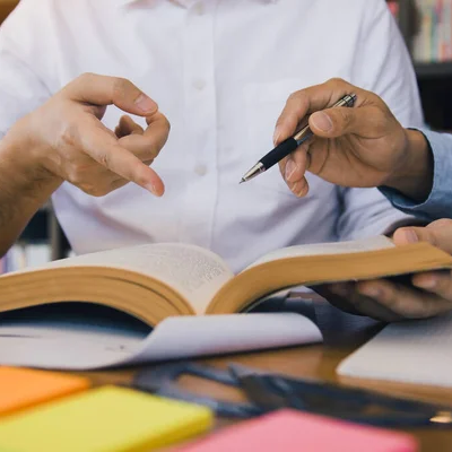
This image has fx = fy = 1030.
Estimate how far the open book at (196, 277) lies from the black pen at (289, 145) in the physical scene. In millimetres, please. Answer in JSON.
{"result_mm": 166}
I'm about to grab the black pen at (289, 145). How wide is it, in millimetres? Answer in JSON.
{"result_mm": 11}
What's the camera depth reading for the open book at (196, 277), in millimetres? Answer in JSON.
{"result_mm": 728}
